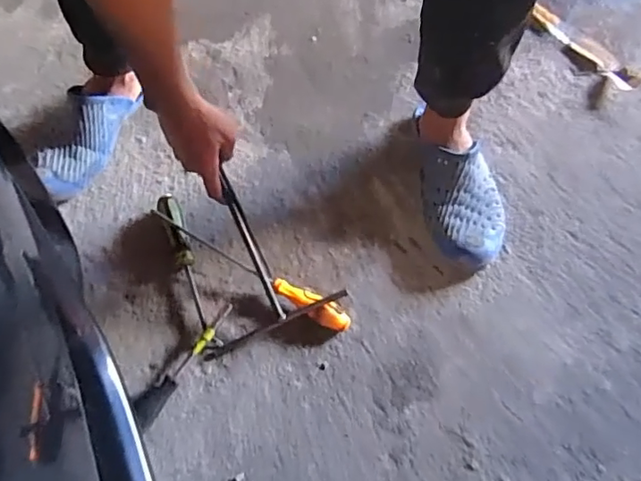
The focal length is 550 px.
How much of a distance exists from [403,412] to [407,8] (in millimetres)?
686

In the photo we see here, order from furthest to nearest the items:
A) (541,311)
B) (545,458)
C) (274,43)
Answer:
(274,43)
(541,311)
(545,458)

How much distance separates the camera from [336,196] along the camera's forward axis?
0.790m

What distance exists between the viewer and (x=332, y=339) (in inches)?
28.16

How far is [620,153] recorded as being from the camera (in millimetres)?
849

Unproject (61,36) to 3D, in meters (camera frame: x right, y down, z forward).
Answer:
(-0.443, -0.350, 0.913)

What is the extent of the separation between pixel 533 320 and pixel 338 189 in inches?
12.38

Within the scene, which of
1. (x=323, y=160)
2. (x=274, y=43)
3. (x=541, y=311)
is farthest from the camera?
(x=274, y=43)

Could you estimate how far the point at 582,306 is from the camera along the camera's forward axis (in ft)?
2.458

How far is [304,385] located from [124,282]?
0.271 meters

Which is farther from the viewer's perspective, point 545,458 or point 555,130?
point 555,130

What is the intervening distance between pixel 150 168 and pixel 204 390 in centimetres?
33.1

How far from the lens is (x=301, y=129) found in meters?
0.839

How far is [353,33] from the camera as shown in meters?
0.941

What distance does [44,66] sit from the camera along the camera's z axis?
90.1cm

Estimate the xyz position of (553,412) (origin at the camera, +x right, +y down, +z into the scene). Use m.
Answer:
(0.275, 0.200, 0.674)

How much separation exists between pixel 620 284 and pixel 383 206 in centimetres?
33.5

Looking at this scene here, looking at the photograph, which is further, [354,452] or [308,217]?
[308,217]

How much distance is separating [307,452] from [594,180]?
56.9 centimetres

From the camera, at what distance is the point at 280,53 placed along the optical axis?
2.989 feet

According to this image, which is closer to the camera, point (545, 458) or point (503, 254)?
point (545, 458)

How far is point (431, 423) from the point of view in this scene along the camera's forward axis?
67.6cm

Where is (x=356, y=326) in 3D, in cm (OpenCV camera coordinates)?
(4.6, 10.9, 72.6)
